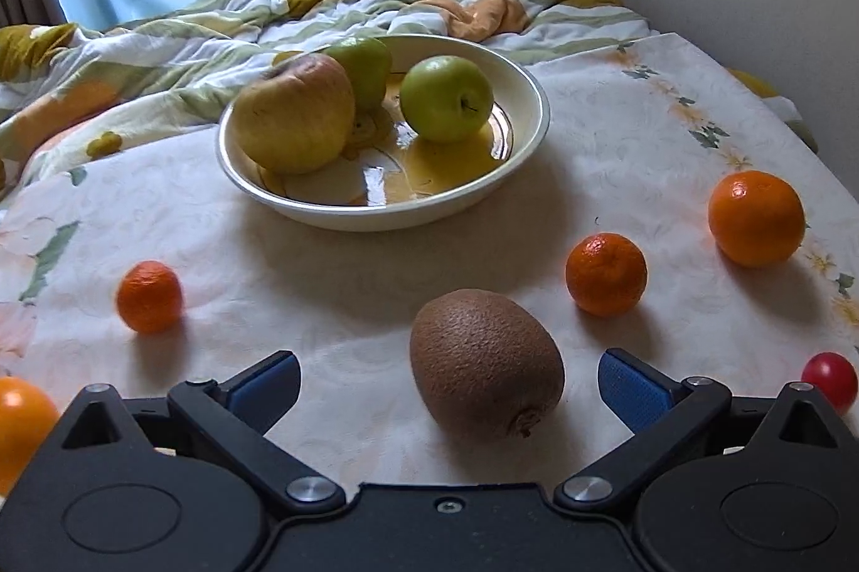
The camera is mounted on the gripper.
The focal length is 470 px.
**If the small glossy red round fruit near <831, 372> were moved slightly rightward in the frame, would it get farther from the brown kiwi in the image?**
yes

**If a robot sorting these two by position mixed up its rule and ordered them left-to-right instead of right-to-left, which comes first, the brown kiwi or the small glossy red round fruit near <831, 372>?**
the brown kiwi

